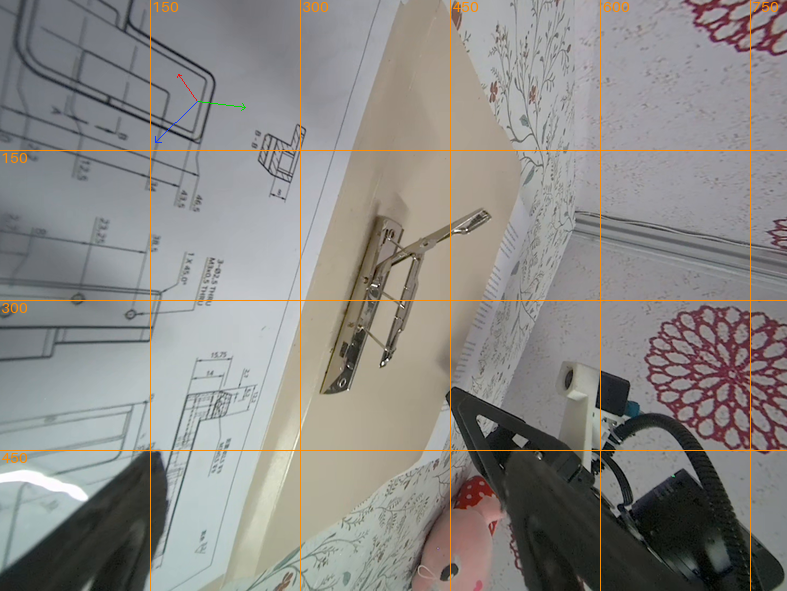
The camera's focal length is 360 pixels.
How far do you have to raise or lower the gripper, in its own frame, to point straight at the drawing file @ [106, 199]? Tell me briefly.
Jog 59 millimeters up.
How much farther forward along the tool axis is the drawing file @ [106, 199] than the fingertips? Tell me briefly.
About 36 millimeters along the axis.
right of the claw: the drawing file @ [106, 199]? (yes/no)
No
